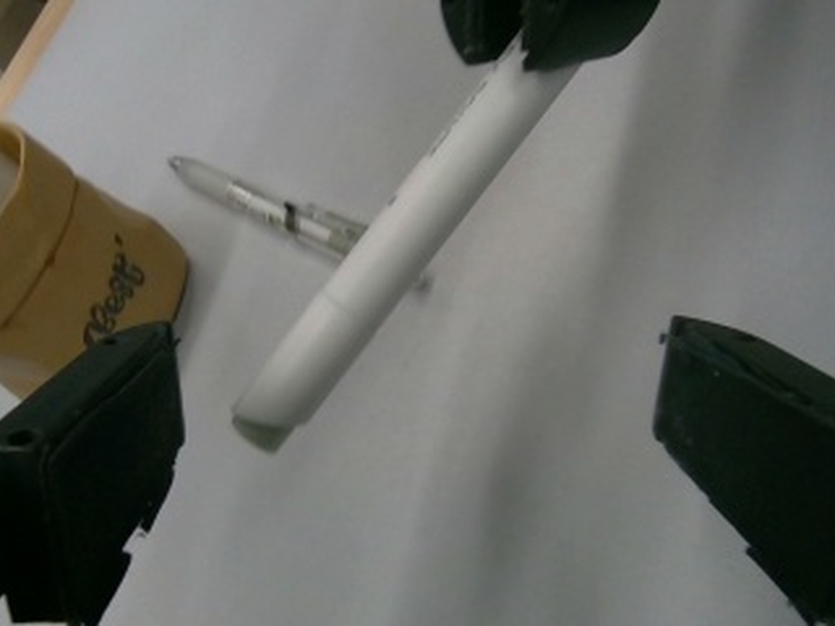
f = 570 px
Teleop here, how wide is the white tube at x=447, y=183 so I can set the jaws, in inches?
0.4 in
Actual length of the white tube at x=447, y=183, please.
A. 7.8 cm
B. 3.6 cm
A
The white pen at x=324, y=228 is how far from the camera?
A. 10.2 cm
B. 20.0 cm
B
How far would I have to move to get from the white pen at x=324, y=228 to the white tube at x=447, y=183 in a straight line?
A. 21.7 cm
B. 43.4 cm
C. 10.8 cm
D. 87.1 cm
C
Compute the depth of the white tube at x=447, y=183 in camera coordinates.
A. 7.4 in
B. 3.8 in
B
